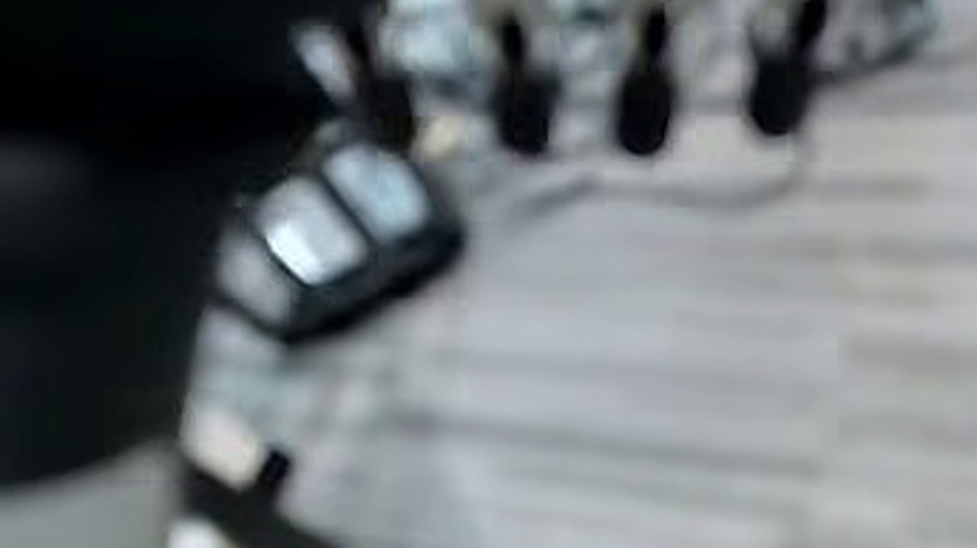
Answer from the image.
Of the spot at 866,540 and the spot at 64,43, the spot at 64,43 is higher.
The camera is 64 cm above the floor.
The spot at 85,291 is 60 cm above the floor.
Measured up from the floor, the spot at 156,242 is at 60 cm.
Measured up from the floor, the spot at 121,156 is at 61 cm.
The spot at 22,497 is 58 cm above the floor.
